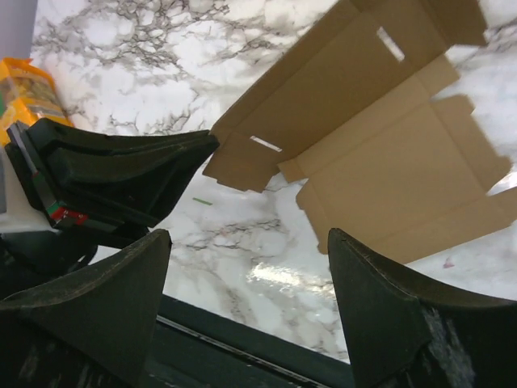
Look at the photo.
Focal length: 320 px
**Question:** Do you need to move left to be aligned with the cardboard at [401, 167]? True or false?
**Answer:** false

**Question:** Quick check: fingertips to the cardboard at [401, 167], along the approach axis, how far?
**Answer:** 0.103 meters

